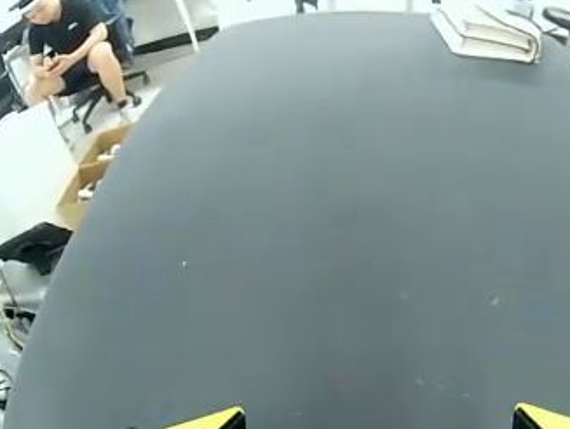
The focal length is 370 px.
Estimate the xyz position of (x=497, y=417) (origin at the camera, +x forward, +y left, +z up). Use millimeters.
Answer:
(156, -114, -112)

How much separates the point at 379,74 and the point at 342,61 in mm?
66

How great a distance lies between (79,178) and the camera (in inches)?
55.92

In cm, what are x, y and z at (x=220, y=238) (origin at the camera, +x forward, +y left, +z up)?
(28.7, 5.1, -1.7)

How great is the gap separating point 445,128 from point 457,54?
22.8cm

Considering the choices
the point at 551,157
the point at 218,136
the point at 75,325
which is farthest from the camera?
the point at 218,136

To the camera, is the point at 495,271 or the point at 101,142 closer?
the point at 495,271

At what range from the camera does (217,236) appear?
11.36 inches

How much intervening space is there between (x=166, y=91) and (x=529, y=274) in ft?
1.69

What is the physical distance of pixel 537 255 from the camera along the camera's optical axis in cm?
22.4

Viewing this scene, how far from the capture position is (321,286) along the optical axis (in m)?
0.24

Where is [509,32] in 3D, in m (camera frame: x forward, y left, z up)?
(0.439, -0.313, 0.298)

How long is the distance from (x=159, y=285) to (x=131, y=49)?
265.3 centimetres

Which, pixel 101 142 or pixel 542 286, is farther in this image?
pixel 101 142

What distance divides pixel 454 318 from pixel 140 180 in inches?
12.57

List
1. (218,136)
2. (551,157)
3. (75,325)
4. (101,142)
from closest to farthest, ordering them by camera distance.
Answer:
1. (75,325)
2. (551,157)
3. (218,136)
4. (101,142)

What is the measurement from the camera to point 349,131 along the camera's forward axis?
35.8 cm

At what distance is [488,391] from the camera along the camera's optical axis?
0.17m

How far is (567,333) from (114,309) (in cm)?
32.7

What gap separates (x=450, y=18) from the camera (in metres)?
0.51

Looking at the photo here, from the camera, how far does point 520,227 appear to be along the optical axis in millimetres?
244

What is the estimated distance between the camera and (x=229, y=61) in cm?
55.1

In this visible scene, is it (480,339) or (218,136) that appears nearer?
(480,339)
